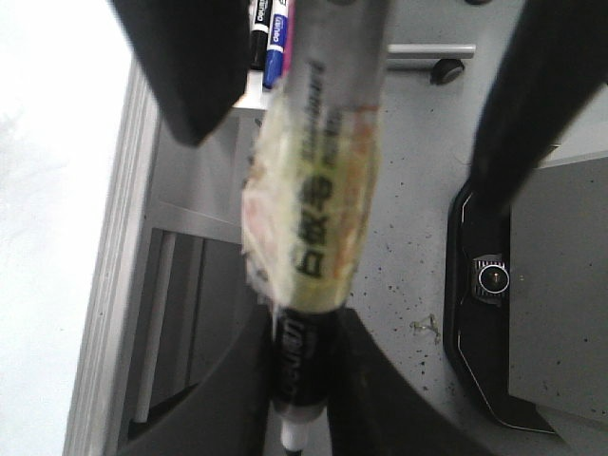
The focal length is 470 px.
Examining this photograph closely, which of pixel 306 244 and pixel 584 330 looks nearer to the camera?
pixel 306 244

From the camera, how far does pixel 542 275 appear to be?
67.5 cm

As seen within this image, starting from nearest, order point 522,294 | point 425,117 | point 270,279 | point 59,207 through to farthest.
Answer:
point 270,279 → point 59,207 → point 522,294 → point 425,117

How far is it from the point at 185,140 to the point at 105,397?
20.8 cm

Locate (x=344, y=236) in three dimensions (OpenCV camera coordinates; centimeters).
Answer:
(0.7, 0.5, 8.1)

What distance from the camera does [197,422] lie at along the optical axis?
0.219ft

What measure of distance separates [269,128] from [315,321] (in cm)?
3.8

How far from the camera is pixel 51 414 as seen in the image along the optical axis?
0.22m

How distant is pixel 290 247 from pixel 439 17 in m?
1.12

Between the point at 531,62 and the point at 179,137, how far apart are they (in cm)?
4.8

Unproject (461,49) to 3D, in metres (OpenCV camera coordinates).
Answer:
(0.330, -0.336, 0.996)

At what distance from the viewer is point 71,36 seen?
0.23 m

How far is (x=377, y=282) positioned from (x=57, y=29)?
857 mm

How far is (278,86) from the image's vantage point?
7.8 cm

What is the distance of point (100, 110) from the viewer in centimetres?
23.8

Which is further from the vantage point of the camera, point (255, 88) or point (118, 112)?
point (255, 88)

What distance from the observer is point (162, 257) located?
1.155 feet

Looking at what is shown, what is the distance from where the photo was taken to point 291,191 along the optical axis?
0.08 metres

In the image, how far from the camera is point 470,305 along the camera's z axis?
2.765 ft

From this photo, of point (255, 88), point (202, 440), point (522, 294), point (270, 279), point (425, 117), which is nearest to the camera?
point (202, 440)

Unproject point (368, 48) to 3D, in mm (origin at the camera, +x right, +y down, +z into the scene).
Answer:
(9, -22, 65)

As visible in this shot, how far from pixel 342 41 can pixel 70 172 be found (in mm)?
204

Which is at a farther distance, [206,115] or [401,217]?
[401,217]
